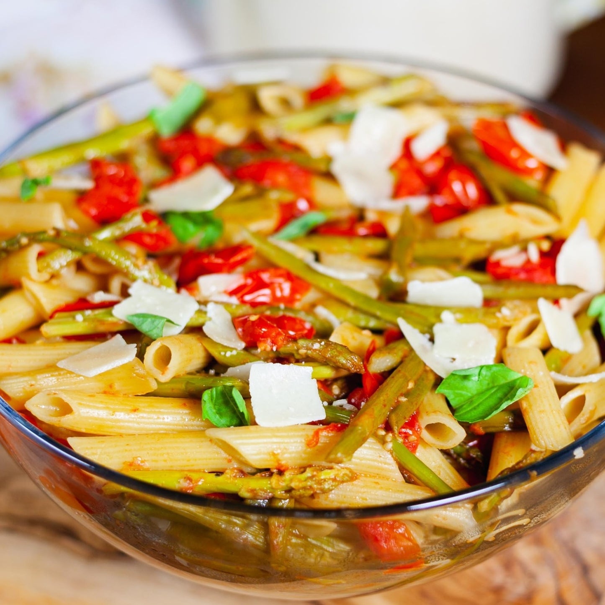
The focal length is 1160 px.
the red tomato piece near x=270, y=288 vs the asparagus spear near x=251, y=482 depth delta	0.063m
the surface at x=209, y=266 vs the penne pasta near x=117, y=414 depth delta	0.051m
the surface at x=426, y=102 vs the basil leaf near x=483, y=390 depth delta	0.130m
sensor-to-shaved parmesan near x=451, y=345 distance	0.350m
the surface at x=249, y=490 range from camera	0.310m
